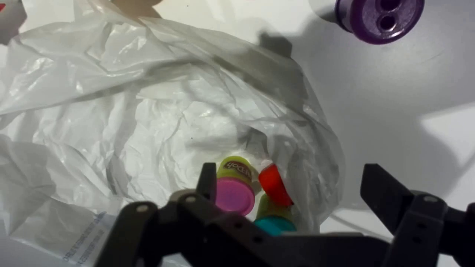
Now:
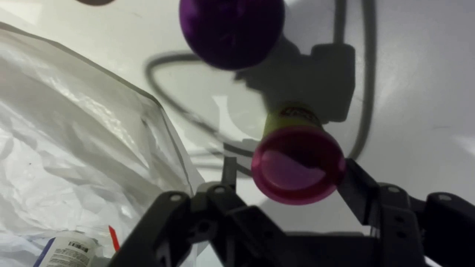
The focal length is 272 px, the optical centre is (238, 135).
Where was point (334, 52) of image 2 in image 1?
out of view
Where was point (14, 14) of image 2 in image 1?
[194, 16]
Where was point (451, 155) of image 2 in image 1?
out of view
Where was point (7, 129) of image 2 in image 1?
[223, 89]
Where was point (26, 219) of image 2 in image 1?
[184, 188]
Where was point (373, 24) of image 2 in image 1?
out of view
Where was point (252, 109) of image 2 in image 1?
[380, 56]
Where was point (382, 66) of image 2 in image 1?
out of view
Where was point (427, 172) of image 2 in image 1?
out of view
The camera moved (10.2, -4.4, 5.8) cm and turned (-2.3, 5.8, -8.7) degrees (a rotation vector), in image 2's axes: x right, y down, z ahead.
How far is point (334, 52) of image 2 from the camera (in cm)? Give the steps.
Match in image 1: out of view, so can't triangulate
Estimated depth ≈ 17.0 cm
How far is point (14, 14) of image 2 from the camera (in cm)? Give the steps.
Match in image 1: (194, 16)
Lens distortion: small
Corrected for the turn = (194, 16) rotated by (2.3, -5.8, 8.7) degrees = (184, -7)
Disparity in x = 184 - 14 = 170 px
Pixels from centre = 184 - 238 = -54 px
Depth = (focal length * move right - pixels from centre * move ahead) / disparity = (272 * 10.2 - (-54) * 5.8) / 170 = (2774.4 - (-313.2)) / 170 = 3087.6 / 170 = 18.2 cm
